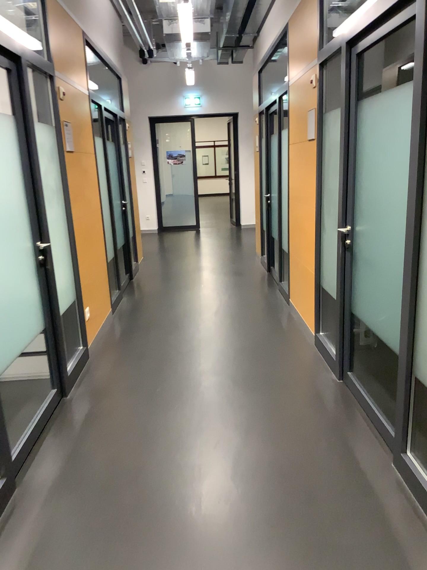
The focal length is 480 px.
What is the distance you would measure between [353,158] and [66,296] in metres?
2.14

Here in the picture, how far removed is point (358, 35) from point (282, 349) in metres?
2.22

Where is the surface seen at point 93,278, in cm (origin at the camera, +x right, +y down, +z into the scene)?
(-101, 0, 403)

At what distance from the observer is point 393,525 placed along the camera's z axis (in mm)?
1895

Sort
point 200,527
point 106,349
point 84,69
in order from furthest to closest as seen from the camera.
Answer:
1. point 84,69
2. point 106,349
3. point 200,527

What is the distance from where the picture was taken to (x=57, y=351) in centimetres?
299

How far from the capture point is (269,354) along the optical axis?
363 cm

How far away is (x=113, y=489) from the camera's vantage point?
7.15ft

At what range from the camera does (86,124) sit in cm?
408

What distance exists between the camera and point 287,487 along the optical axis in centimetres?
214

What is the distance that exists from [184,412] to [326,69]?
7.81 ft

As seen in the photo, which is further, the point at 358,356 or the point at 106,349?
the point at 106,349

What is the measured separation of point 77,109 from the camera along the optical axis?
390cm

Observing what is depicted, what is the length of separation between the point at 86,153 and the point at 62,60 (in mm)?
726

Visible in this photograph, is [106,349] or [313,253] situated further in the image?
[106,349]

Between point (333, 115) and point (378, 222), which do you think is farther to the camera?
point (333, 115)

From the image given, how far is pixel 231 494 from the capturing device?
2.11 metres

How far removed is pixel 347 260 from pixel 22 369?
90.1 inches

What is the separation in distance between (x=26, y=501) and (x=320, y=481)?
133 centimetres

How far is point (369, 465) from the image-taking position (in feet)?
7.39

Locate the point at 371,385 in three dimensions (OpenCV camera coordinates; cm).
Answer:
(98, 66, 294)

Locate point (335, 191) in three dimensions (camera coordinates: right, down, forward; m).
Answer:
(0.78, -0.55, 3.01)

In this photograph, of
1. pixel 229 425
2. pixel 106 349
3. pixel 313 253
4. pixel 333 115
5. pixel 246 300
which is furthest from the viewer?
pixel 246 300
